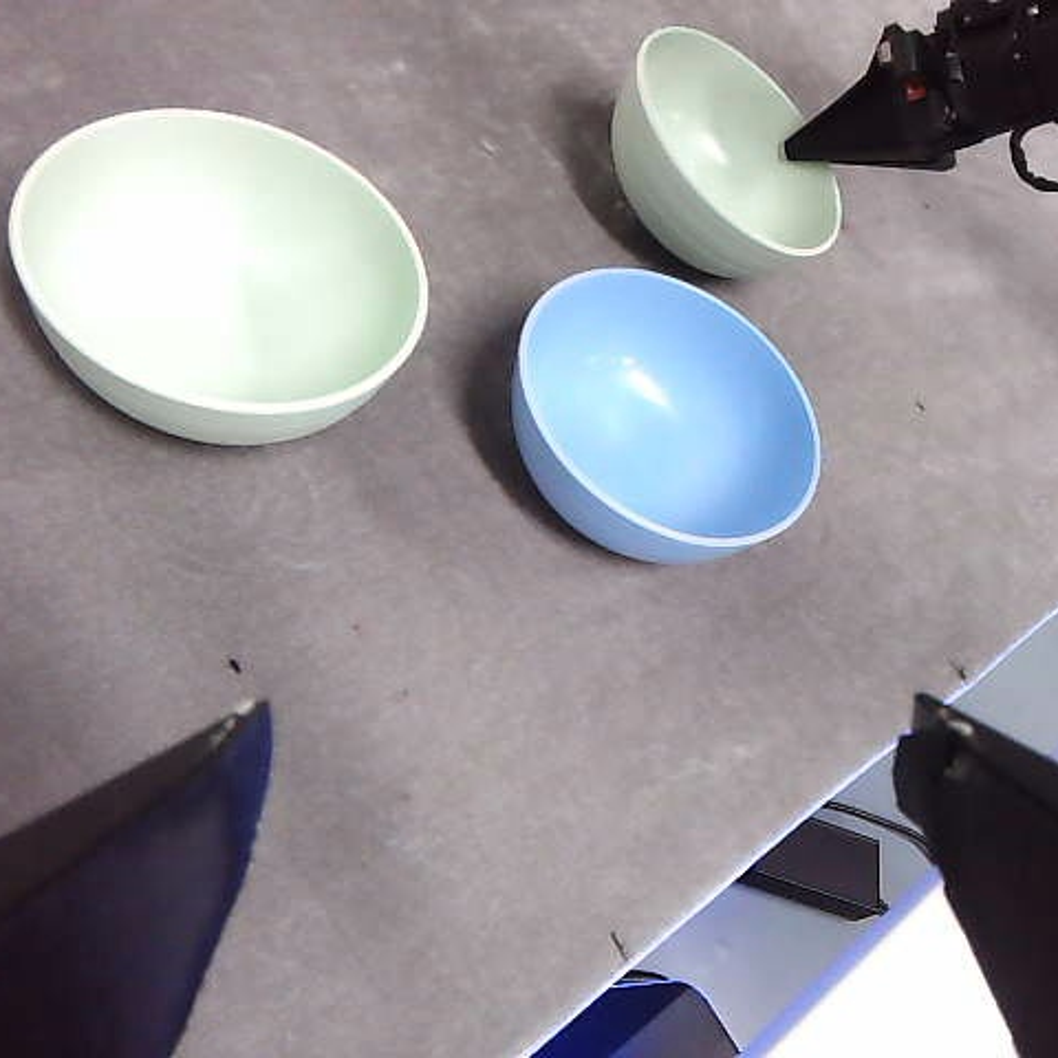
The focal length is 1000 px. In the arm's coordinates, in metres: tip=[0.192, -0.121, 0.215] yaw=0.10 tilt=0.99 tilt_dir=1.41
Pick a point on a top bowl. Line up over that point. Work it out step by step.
Top bowl: pixel (217, 274)
Spot straight below the gripper: (327, 994)
Offset right in the picture ≈ -0.082 m
Offset up in the picture ≈ 0.256 m
Picture right, in the arm's axes = (cos(yaw), sin(yaw)) = (cos(0.10), sin(0.10)) = (0.995, 0.100)
Picture up, in the arm's axes = (-sin(yaw), cos(yaw)) = (-0.100, 0.995)
Move = offset right × picture right + offset up × picture up = -0.082 × (0.995, 0.100) + 0.256 × (-0.100, 0.995) = (-0.107, 0.247) m
New position = tip + move = (0.192, -0.121) + (-0.107, 0.247) = (0.085, 0.126) m
Distance to move = √((-0.107)² + 0.247²) = 0.269 m
Already lined up (within 0.02 m)? 0.269 ≥ 0.02, so no
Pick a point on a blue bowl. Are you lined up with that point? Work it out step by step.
Blue bowl: pixel (664, 419)
Spot straight below the gripper: (327, 994)
Offset right in the picture ≈ 0.117 m
Offset up in the picture ≈ 0.247 m
Picture right, in the arm's axes = (cos(yaw), sin(yaw)) = (cos(0.10), sin(0.10)) = (0.995, 0.100)
Picture up, in the arm's axes = (-sin(yaw), cos(yaw)) = (-0.100, 0.995)
Move = offset right × picture right + offset up × picture up = 0.117 × (0.995, 0.100) + 0.247 × (-0.100, 0.995) = (0.092, 0.257) m
New position = tip + move = (0.192, -0.121) + (0.092, 0.257) = (0.284, 0.136) m
Distance to move = √(0.092² + 0.257²) = 0.273 m
Lined up (within 0.02 m)? 0.273 ≥ 0.02, so no
